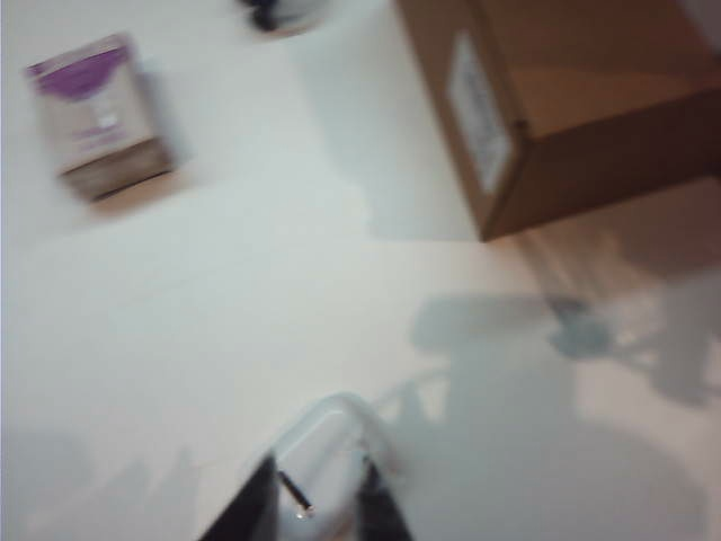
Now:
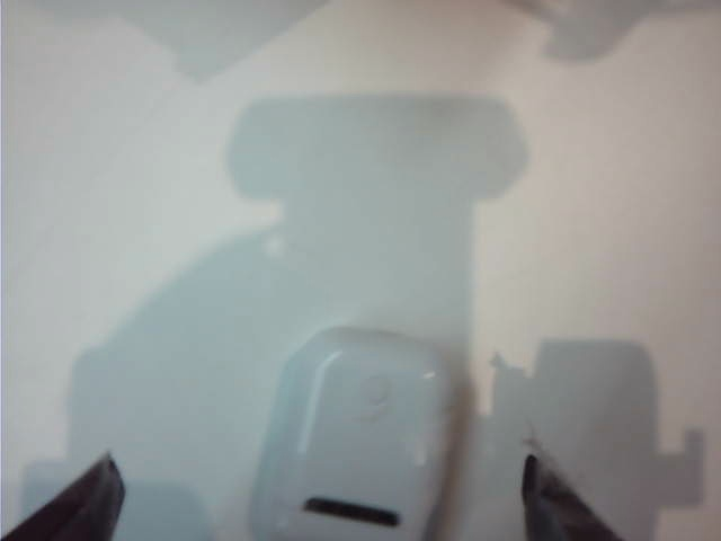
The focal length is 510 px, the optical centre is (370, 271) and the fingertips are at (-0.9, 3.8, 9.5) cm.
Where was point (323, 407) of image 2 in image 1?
[314, 432]
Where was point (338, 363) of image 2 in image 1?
[336, 416]
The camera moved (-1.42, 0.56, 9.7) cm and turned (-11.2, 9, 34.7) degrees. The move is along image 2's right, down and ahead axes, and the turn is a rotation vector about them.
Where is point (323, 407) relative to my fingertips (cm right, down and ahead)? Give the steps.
Same point in image 1: (314, 432)
Lens distortion: small
Without the rotation = (314, 432) rotated by (11.2, -9, -34.7) degrees = (311, 361)
Parallax in y = 361 - 407 = -46 px
Pixels from centre = 361 - 271 = 90 px
Depth = (focal length · move down - pixels from centre · move ahead) / parallax = (510 · 0.56 - 90 · 9.7) / (-46) = (285.6 - 873) / (-46) = -587.4 / (-46) = 12.8 cm
Right of the camera = (x - centre x) · depth / focal length = (323 - 370) · 12.8 / 510 = -1.2 cm
Down from the camera = (y - centre y) · depth / focal length = (407 - 271) · 12.8 / 510 = 3.4 cm
Offset = (right, down, depth) - fingertips = (-1.2, 3.4, 12.8) - (-0.9, 3.8, 9.5) = (-0.3, -0.4, 3.3) cm
Between the fingers? no
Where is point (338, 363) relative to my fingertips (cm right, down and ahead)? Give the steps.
Same point in image 1: (336, 416)
Lens distortion: small
Without the rotation = (336, 416) rotated by (11.2, -9, -34.7) degrees = (320, 336)
Parallax in y = 336 - 363 = -27 px
Pixels from centre = 336 - 271 = 65 px
Depth = (focal length · move down - pixels from centre · move ahead) / parallax = (510 · 0.56 - 65 · 9.7) / (-27) = (285.6 - 630.5) / (-27) = -344.9 / (-27) = 12.8 cm
Right of the camera = (x - centre x) · depth / focal length = (338 - 370) · 12.8 / 510 = -0.8 cm
Down from the camera = (y - centre y) · depth / focal length = (363 - 271) · 12.8 / 510 = 2.3 cm
Offset = (right, down, depth) - fingertips = (-0.8, 2.3, 12.8) - (-0.9, 3.8, 9.5) = (0.1, -1.5, 3.3) cm
Between the fingers? no
